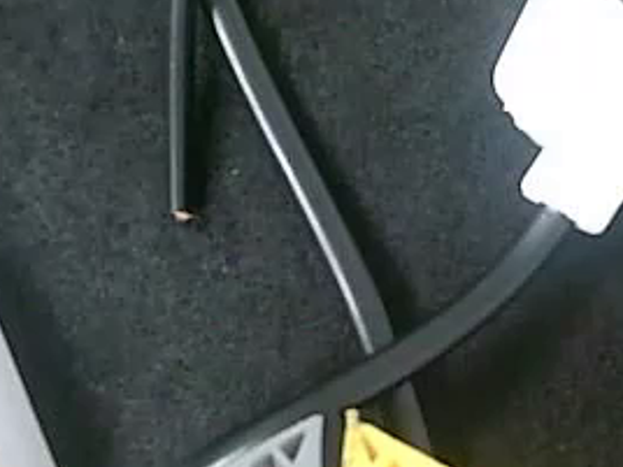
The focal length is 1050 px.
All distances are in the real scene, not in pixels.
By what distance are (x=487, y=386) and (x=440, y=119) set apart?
0.036 meters

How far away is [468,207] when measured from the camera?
13.9 centimetres

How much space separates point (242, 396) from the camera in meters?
0.140

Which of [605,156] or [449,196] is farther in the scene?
[449,196]

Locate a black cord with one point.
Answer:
(463, 314)

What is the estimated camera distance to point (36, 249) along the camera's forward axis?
14.7 centimetres

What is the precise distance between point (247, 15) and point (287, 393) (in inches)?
2.06

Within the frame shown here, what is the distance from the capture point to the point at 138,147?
14.7 centimetres

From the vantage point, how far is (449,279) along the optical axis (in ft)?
0.454

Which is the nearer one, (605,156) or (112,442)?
(605,156)

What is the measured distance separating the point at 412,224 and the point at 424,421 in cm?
2.6

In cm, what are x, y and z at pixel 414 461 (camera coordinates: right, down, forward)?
(1.1, 2.5, 11.5)

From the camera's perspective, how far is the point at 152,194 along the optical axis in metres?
0.146

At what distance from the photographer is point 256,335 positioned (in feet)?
0.462

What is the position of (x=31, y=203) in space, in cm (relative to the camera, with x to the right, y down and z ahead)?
(-3.8, -0.4, 14.9)

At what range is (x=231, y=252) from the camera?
14.3 centimetres

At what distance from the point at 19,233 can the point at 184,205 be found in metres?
0.023
